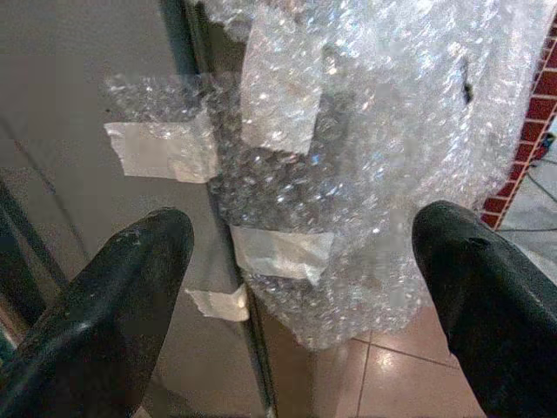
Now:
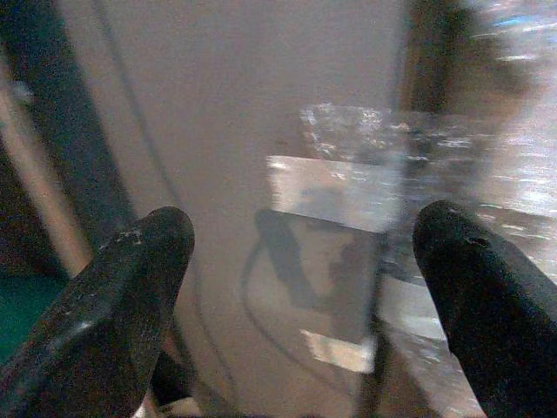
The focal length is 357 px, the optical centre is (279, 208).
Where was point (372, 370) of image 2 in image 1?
[248, 316]
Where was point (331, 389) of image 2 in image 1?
[232, 345]
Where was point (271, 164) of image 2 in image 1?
[108, 131]
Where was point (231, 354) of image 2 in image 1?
hidden
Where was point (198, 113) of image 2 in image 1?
[37, 89]
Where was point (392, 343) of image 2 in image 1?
[250, 286]
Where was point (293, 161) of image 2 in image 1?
[120, 126]
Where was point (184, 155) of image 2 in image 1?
[39, 131]
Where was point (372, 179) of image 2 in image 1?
[178, 135]
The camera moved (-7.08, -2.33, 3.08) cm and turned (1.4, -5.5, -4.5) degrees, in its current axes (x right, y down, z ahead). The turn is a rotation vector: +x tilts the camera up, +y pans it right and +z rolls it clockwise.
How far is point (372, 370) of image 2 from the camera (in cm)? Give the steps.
In image 1: (248, 316)
Lens distortion: small
With the camera's turn undone = (248, 316) rotated by (-1.4, 5.5, 4.5) degrees = (273, 324)
Disparity in x = 273 - 372 = -99 px
Pixels from centre = 273 - 279 = -6 px
Depth = (focal length * move right - pixels from centre * move ahead) / disparity = (357 * (-7.08) - (-6) * 3.08) / (-99) = (-2527.56 - (-18.48)) / (-99) = -2509.08 / (-99) = 25.3 cm
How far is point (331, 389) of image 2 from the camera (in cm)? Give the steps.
In image 1: (232, 345)
Lens distortion: small
With the camera's turn undone = (232, 345) rotated by (-1.4, 5.5, 4.5) degrees = (255, 351)
Disparity in x = 255 - 331 = -76 px
Pixels from centre = 255 - 279 = -24 px
Depth = (focal length * move right - pixels from centre * move ahead) / disparity = (357 * (-7.08) - (-24) * 3.08) / (-76) = (-2527.56 - (-73.92)) / (-76) = -2453.64 / (-76) = 32.3 cm
